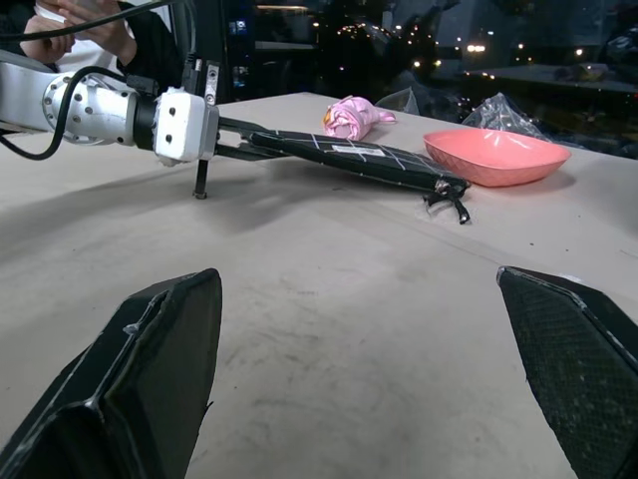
Tell me the depth offset from the spot at (x=76, y=323) to the spot at (x=400, y=95). Give it in centimetres.
Answer: Roughly 77.2 cm
Tell me the depth offset from the spot at (x=181, y=436) to the pouch at (x=339, y=159). Give it in centimetres.
Answer: Roughly 31.5 cm
Tell me the depth offset from the spot at (x=193, y=132) to the spot at (x=537, y=186). Give it in centimetres.
Answer: Roughly 10.7 cm
